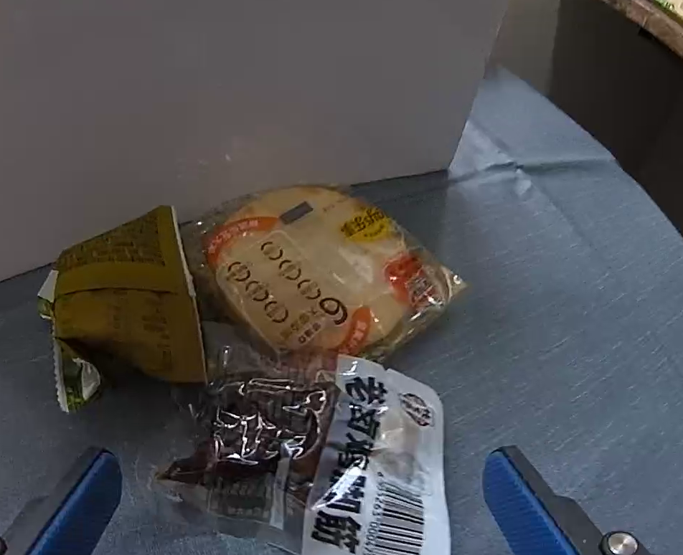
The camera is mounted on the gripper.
Q: Find the distance between the spot at (217, 505) and the camera.
A: From the lens, the spot at (217, 505) is about 111 millimeters away.
Q: i need the depth for the spot at (370, 249)
A: Along the camera's viewing axis, the spot at (370, 249) is 163 millimeters out.
Q: What is the distance between the spot at (571, 398) and the spot at (469, 275), measured point to point?
A: The 3D distance between the spot at (571, 398) and the spot at (469, 275) comes to 68 millimeters.
Q: If I'm looking through this camera, how far away is the spot at (571, 398)?
A: The camera sees the spot at (571, 398) at a depth of 157 millimeters.
Q: i need the depth for the spot at (67, 539)
A: The spot at (67, 539) is at a depth of 65 millimeters.
Q: Distance between the spot at (67, 539) and the spot at (267, 209) please
A: The straight-line distance between the spot at (67, 539) and the spot at (267, 209) is 130 millimeters.
